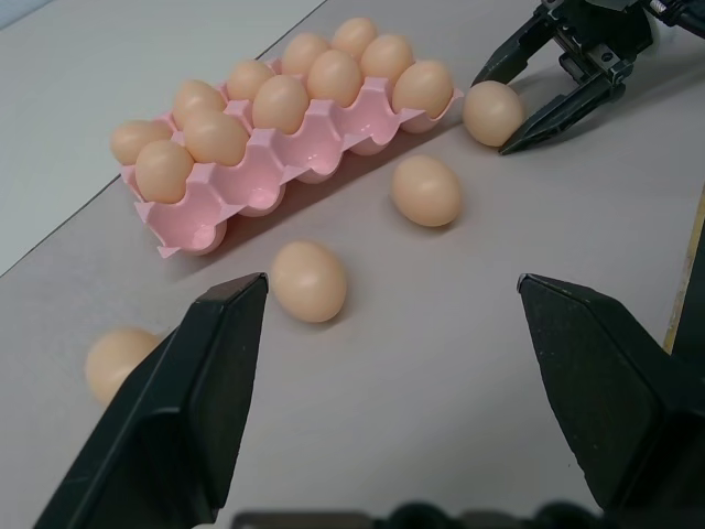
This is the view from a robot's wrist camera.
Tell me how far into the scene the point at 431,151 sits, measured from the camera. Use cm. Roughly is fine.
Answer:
30 cm
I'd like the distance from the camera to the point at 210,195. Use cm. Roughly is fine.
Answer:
28 cm
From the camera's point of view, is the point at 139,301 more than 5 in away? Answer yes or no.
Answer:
yes
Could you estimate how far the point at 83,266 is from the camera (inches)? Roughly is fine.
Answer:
11 in
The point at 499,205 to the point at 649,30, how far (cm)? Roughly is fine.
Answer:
14 cm
